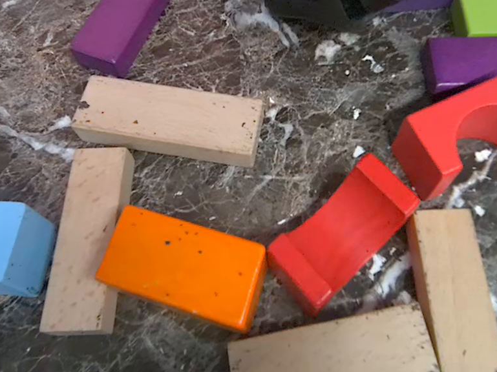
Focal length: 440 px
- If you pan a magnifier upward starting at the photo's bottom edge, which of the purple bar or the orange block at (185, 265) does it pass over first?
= the orange block
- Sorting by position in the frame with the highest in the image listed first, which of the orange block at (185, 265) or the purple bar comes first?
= the purple bar
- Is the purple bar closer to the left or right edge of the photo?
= left
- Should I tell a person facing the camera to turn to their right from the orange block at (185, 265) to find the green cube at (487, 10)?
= no
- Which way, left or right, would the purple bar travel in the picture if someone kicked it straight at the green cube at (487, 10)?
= right
